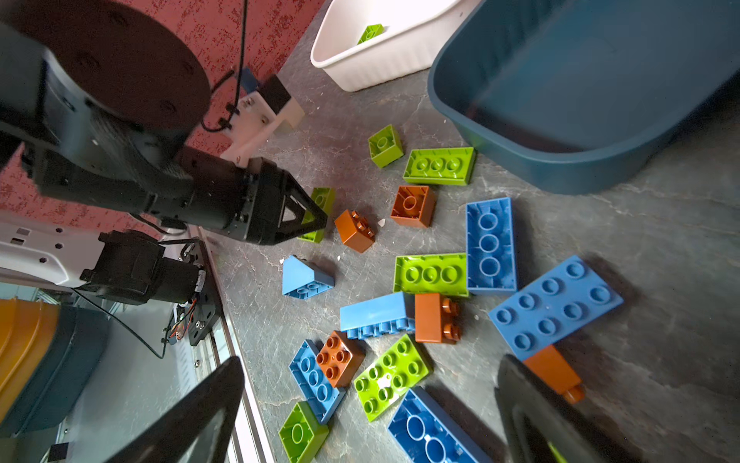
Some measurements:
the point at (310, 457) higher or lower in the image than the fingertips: lower
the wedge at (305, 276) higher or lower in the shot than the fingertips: higher
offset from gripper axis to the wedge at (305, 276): left 60 mm and down 80 mm
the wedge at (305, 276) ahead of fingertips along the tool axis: 159 mm
